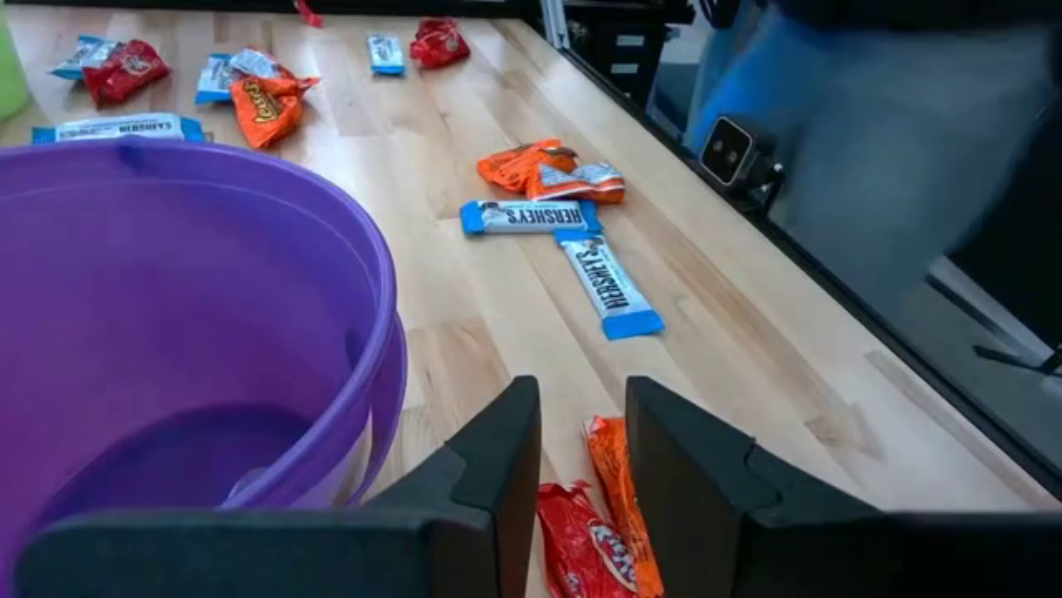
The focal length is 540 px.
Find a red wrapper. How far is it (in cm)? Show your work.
Position in the image: (588, 557)
Opposite edges: (545, 548), (620, 535)
Span in pixels = sqrt((620 - 545)^2 + (548 - 535)^2) = 76 px
True span ≈ 2.9 cm
Distance = focal length * true span / span in pixels = 540 * 2.9 / 76 = 20.6 cm
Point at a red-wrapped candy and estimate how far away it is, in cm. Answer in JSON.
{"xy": [437, 49], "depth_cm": 54.3}
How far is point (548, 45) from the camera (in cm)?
64.6
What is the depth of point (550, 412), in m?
0.26
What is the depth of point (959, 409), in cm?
29.5
